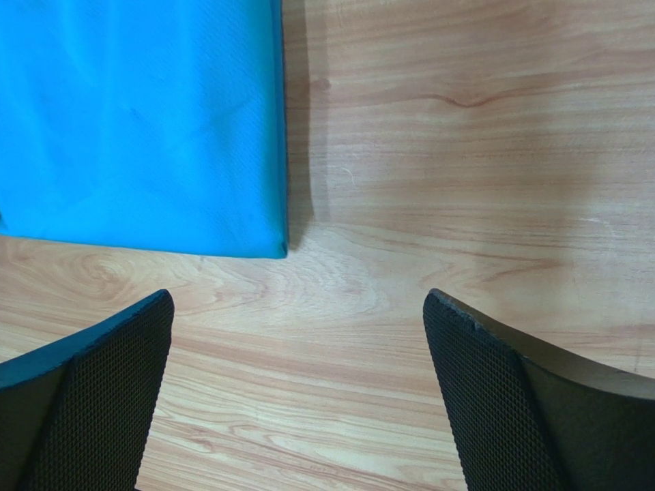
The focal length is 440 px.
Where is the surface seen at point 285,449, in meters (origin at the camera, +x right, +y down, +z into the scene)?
(-0.024, 0.114, 0.245)

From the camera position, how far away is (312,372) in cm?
22.5

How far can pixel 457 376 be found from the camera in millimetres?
120

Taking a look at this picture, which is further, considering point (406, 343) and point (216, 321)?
point (216, 321)

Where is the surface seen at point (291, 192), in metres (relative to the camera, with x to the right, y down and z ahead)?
(-0.017, -0.024, 0.203)

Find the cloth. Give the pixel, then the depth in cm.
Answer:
(117,112), 19.6 cm

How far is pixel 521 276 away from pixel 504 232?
0.02 meters

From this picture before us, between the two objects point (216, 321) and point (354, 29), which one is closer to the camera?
point (354, 29)

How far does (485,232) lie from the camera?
0.18 meters

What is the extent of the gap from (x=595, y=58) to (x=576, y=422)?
0.13 metres

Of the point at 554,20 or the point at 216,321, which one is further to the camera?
the point at 216,321

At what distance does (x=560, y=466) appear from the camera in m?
0.07

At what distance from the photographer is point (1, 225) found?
10.85 inches

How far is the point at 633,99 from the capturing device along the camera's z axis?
0.490 feet

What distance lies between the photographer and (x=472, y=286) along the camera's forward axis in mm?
184

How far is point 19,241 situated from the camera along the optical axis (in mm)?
288

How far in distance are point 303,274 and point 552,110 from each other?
0.12 metres

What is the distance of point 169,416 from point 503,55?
0.879ft
